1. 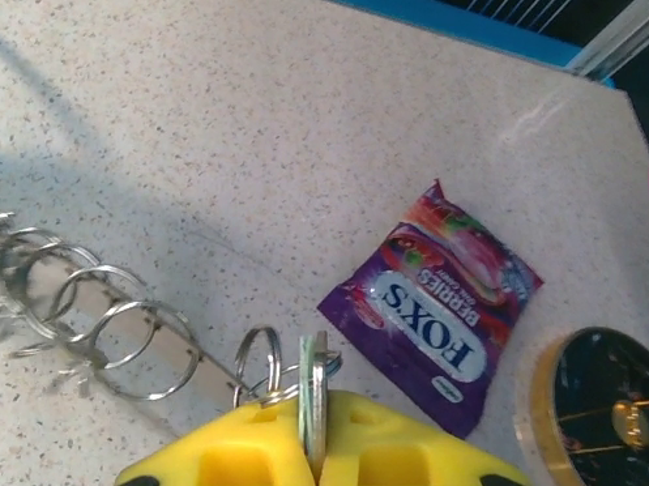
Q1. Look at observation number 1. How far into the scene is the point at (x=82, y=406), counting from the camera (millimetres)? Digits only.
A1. 281

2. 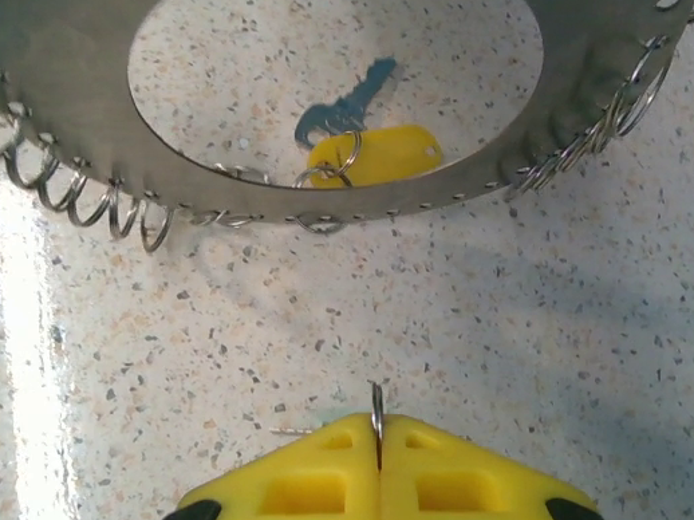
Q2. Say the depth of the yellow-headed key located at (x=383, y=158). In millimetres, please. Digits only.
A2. 187

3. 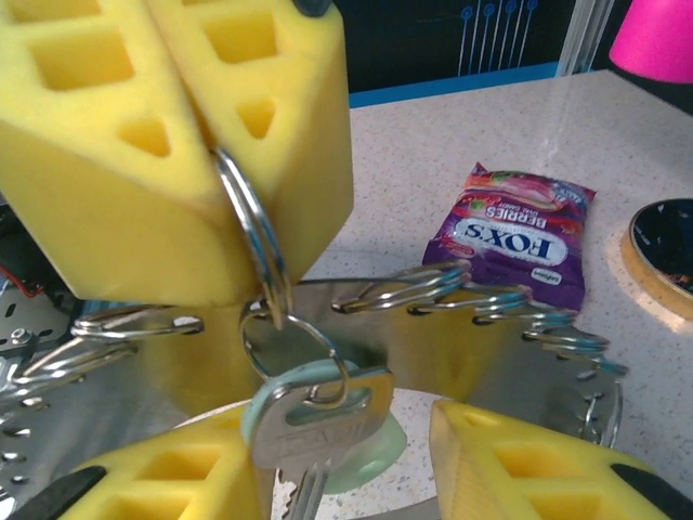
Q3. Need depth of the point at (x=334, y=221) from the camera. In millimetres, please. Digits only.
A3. 62

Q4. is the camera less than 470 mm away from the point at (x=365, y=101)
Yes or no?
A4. no

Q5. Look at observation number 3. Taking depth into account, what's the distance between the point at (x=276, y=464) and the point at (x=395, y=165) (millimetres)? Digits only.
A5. 467

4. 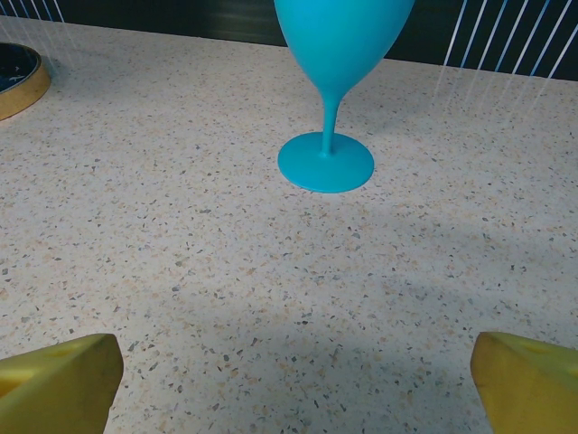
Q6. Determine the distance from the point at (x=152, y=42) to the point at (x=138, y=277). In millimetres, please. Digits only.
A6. 353

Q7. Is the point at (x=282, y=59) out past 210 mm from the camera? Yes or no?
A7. yes

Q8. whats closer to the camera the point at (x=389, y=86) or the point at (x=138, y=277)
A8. point at (x=138, y=277)

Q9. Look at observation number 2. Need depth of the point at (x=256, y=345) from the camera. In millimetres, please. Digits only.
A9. 167

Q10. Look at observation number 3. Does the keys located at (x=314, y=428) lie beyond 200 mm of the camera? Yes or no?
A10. no

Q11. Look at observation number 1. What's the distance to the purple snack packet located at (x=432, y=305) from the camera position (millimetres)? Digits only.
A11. 370

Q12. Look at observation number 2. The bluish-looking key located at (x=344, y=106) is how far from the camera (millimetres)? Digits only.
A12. 195

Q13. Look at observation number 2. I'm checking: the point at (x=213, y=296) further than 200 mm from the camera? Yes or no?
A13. no

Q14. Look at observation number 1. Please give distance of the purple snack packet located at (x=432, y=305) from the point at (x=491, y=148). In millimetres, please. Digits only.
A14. 221

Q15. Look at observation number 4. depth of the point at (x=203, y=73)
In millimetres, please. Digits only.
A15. 377

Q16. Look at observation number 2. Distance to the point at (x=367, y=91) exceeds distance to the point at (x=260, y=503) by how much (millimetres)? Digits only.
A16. 132

